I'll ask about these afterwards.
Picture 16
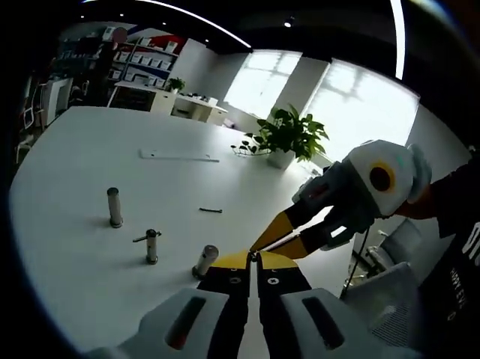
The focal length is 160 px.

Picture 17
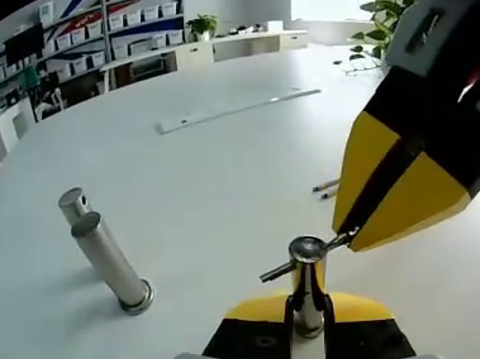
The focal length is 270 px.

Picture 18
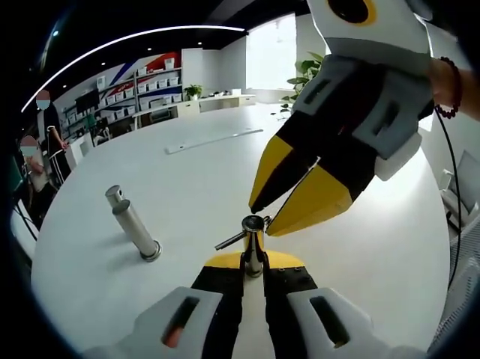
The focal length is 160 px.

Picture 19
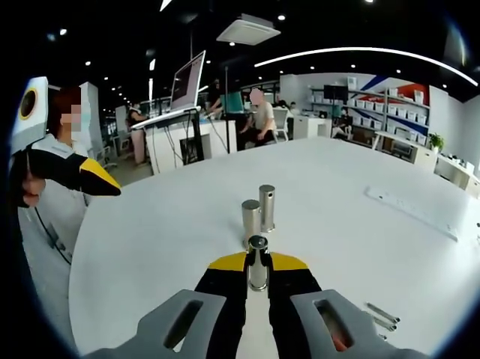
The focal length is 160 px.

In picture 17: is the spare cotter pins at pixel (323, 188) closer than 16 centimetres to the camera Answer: No.
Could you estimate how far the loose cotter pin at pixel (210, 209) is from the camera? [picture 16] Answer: Approximately 33.6 centimetres.
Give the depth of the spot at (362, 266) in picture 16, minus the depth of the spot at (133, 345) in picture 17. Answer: 149.8 centimetres.
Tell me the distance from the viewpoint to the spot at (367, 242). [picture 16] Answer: Approximately 178.7 centimetres.
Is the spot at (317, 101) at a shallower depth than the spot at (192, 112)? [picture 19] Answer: No.
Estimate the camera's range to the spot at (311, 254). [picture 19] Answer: Approximately 17.1 centimetres.
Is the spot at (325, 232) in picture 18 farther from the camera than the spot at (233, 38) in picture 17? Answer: No.
